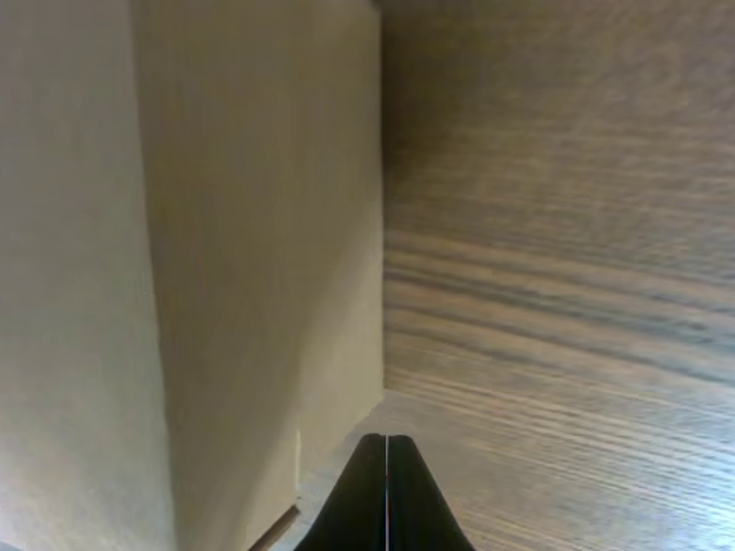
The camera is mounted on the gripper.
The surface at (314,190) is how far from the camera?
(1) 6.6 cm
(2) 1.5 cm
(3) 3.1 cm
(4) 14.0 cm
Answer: (4)
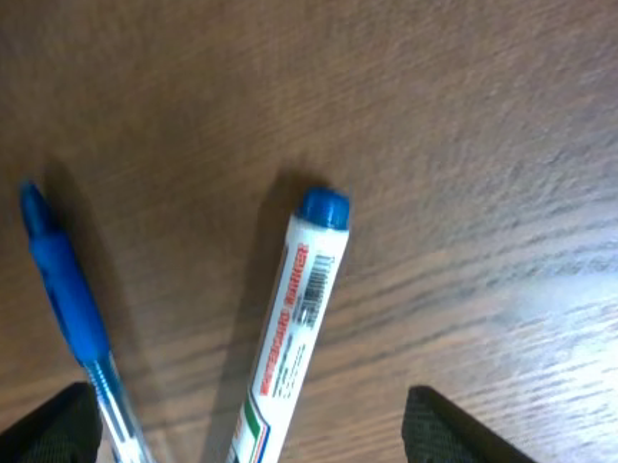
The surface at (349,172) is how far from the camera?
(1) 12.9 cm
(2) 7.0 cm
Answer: (1)
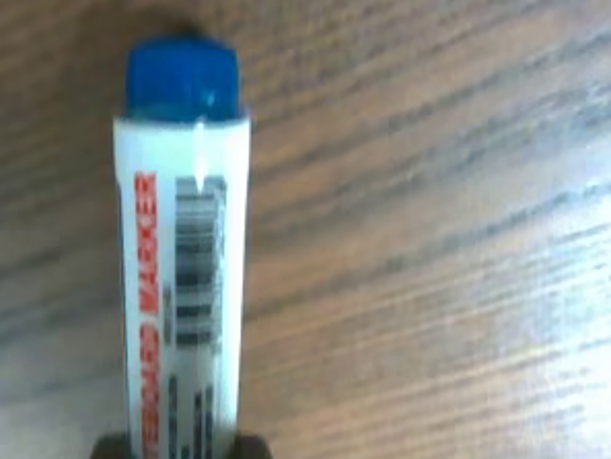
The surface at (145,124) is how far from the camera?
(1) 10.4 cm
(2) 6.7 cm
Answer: (2)
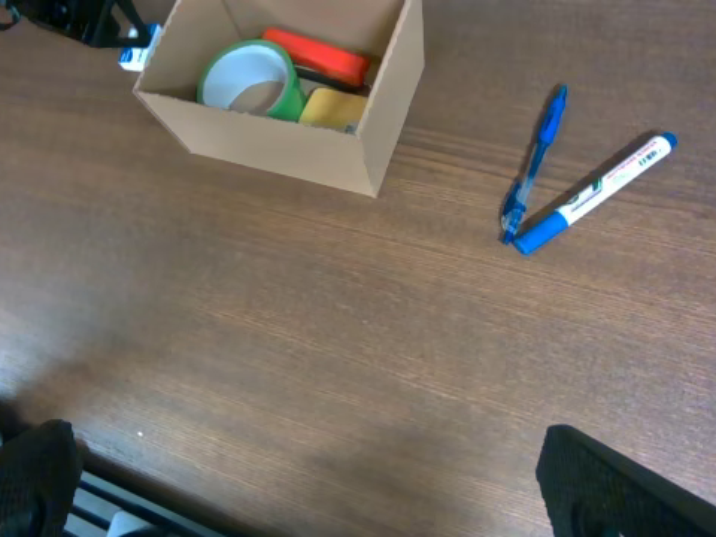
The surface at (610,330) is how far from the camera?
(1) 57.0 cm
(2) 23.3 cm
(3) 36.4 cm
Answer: (3)
